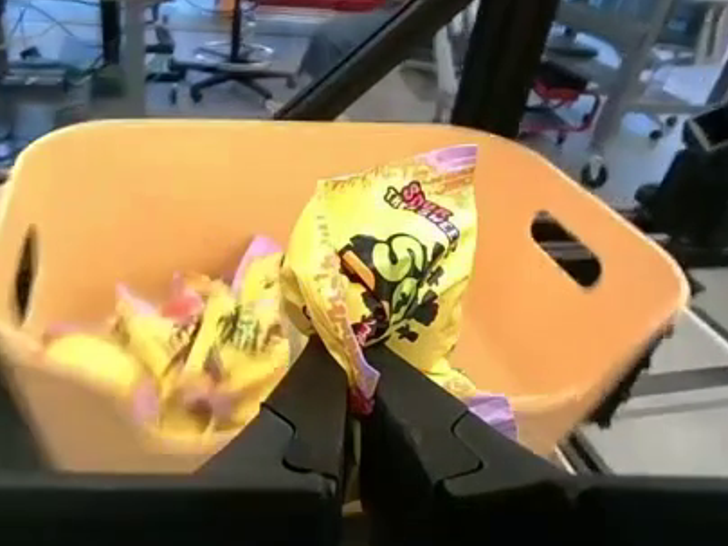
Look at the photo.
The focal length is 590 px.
estimated 3D distance, the yellow plastic bin seen at column 577, row 325 to the spot at column 635, row 431 ... 50.5 in
which farther the yellow square candy packet seen at column 397, row 278 vs the yellow plastic bin seen at column 577, row 325 ... the yellow plastic bin
the spot at column 635, row 431 compared to the spot at column 253, row 523, nearer ... the spot at column 253, row 523
the spot at column 662, row 85 camera range ... 126.6 in
the spot at column 100, row 200/the spot at column 26, row 208 closer to camera ... the spot at column 26, row 208
the spot at column 492, row 33 distance from viewpoint ... 14.9 in
estimated depth of the spot at column 366, row 415 ... 3.4 in
